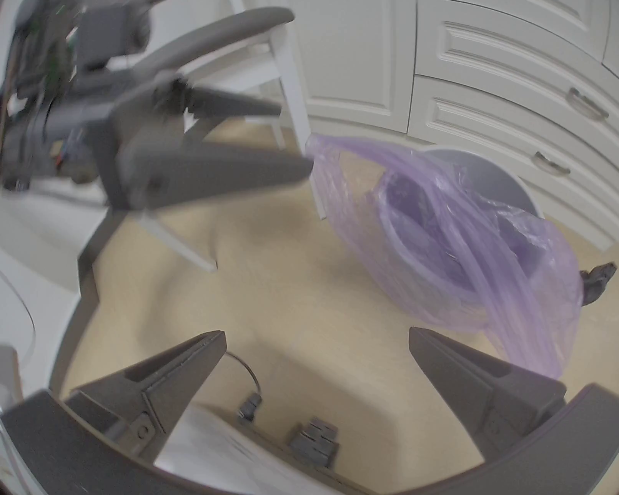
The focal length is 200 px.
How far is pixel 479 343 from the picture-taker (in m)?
0.307

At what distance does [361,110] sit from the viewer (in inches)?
19.96

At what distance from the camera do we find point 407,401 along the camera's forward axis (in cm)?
29.6

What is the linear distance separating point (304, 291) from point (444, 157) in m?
0.371

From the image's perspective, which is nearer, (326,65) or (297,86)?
(297,86)

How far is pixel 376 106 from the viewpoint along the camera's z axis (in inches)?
18.56

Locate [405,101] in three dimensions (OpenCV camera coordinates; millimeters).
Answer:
(251, -376, 407)

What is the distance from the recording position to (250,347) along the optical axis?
1.333 ft

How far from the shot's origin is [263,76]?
0.206 meters

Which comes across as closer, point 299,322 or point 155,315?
point 299,322

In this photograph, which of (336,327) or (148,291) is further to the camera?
(148,291)

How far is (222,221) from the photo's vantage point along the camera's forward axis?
0.596 meters

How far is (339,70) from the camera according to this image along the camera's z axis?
0.426 meters

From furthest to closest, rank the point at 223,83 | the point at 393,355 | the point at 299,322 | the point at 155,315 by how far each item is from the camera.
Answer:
the point at 155,315
the point at 299,322
the point at 393,355
the point at 223,83

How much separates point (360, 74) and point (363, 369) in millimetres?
697

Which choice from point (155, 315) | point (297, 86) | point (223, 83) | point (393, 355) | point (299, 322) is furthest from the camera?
point (155, 315)

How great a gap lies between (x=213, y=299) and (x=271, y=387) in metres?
0.255

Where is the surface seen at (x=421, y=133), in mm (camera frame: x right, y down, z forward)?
(315, -316, 458)

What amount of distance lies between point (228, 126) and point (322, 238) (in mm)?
880

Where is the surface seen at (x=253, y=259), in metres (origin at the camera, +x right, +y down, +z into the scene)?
(-0.144, 0.031, 0.509)

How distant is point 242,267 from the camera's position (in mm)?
504

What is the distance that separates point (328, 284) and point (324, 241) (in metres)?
0.109

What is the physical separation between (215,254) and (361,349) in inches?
17.65
